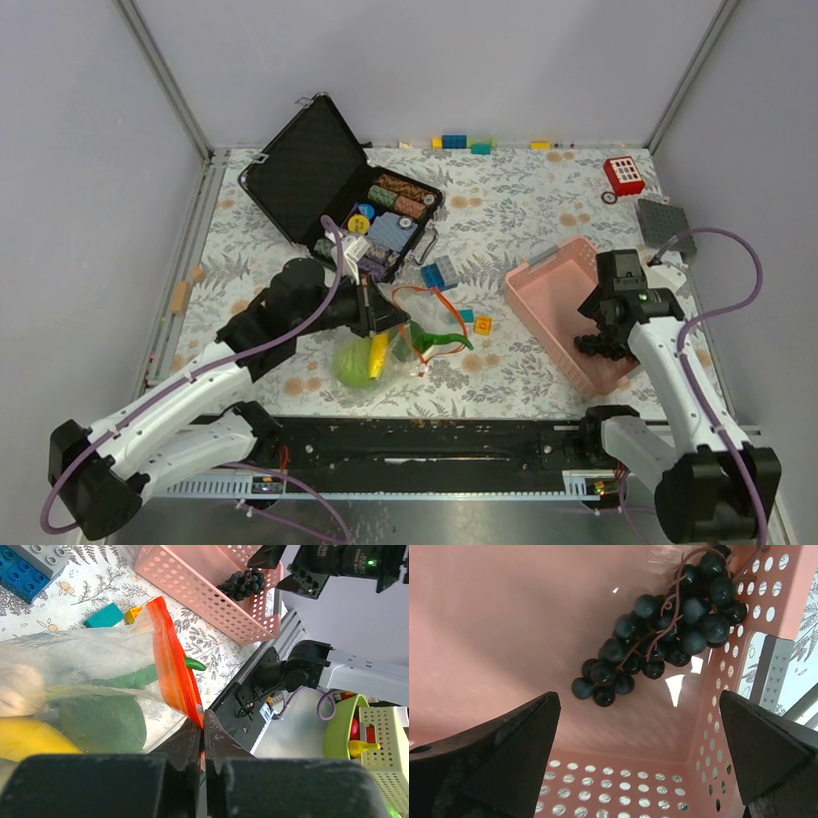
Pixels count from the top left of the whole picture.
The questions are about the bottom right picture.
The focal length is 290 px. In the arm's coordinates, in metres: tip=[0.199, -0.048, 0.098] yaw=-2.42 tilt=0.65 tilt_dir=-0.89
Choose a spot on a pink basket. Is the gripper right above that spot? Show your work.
Pink basket: pixel (457, 600)
Going straight down, the gripper lands at: (637, 666)
Gap right in the picture ≈ -0.141 m
Gap up in the picture ≈ 0.050 m
Picture right, in the arm's axes = (cos(yaw), sin(yaw)) = (cos(-2.42), sin(-2.42)) = (-0.751, -0.661)
Picture up, in the arm's axes = (-sin(yaw), cos(yaw)) = (0.661, -0.751)
Move = gap right * picture right + gap up * picture up = -0.141 * (-0.751, -0.661) + 0.050 * (0.661, -0.751) = (0.139, 0.056) m
Target = tip + move = (0.199, -0.048) + (0.139, 0.056) = (0.338, 0.008) m
Length of the move = sqrt(0.139^2 + 0.056^2) = 0.150 m
Lined up (within 0.02 m)? 0.150 >= 0.02, so no
